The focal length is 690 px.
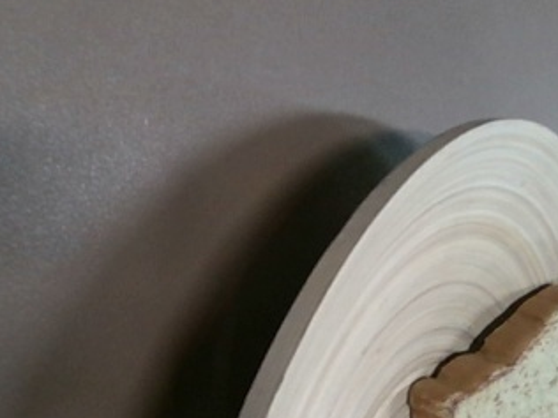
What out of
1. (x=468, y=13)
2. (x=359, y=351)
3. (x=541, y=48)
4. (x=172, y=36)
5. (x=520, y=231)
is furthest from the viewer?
(x=541, y=48)

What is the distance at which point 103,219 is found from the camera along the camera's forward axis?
0.156m

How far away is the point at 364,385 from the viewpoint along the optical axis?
0.214 meters

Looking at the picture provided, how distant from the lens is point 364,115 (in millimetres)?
241

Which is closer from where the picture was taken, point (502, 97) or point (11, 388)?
point (11, 388)

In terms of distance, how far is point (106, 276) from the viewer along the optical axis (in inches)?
6.21

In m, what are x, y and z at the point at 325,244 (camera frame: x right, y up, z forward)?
(0.016, -0.012, 0.229)

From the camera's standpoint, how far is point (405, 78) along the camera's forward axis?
26.0cm

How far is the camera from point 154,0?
6.55 inches

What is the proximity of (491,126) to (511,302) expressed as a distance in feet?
0.359

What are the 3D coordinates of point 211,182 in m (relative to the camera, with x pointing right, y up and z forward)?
(-0.018, 0.007, 0.183)

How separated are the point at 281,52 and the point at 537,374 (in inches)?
6.54

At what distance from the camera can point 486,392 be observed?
0.248m

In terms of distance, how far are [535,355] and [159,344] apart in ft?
0.542

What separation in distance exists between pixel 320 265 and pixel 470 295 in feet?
0.420

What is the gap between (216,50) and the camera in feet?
0.600

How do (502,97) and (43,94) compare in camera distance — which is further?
(502,97)

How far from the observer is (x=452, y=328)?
0.858 ft

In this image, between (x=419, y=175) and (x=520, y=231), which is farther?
(x=520, y=231)

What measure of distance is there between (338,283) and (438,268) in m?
0.091

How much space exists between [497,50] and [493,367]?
151 mm

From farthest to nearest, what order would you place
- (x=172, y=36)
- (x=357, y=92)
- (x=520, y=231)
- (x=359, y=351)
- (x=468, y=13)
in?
(x=468, y=13)
(x=520, y=231)
(x=357, y=92)
(x=359, y=351)
(x=172, y=36)

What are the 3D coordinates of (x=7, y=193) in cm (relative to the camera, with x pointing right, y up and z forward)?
(-5.4, 0.3, 13.8)
